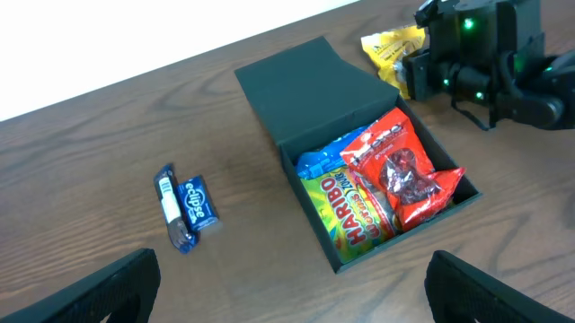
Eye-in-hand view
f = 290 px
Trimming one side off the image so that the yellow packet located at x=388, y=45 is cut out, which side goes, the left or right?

Right

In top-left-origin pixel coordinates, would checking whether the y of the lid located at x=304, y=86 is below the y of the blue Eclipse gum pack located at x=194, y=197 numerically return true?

Yes

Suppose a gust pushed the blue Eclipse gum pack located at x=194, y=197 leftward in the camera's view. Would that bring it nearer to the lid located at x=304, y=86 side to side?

No

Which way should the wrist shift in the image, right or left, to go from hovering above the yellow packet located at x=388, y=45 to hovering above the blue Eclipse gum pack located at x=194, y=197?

Left

